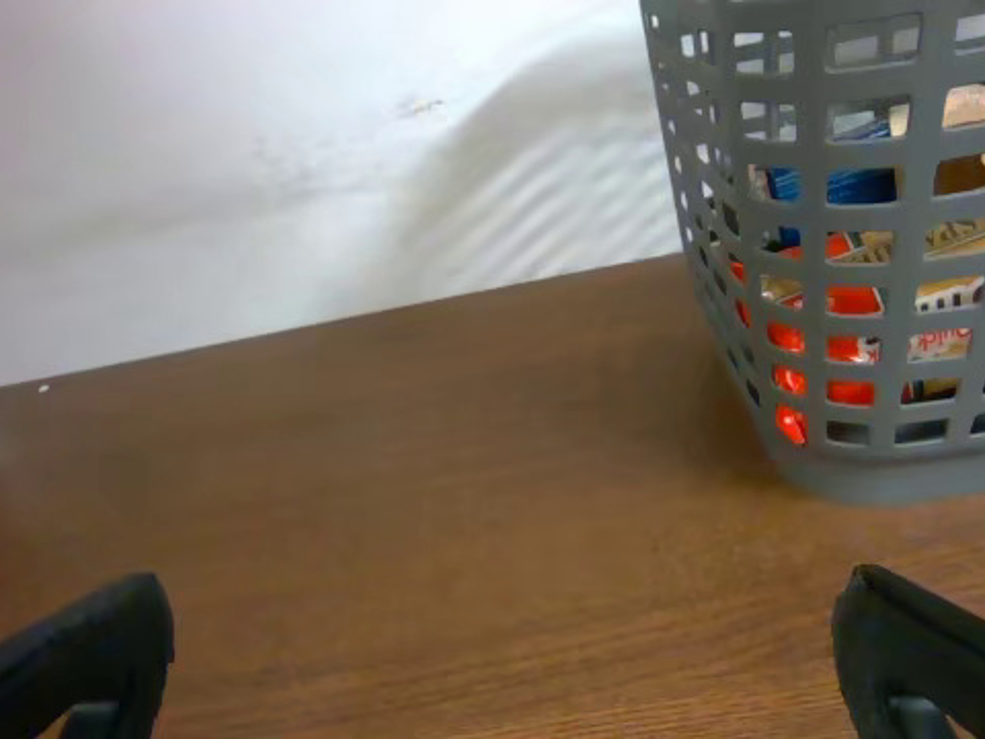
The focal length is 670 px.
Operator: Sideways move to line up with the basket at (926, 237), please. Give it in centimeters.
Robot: 14.6 centimeters to the right
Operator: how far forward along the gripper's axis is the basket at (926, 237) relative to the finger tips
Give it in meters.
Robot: 0.160 meters
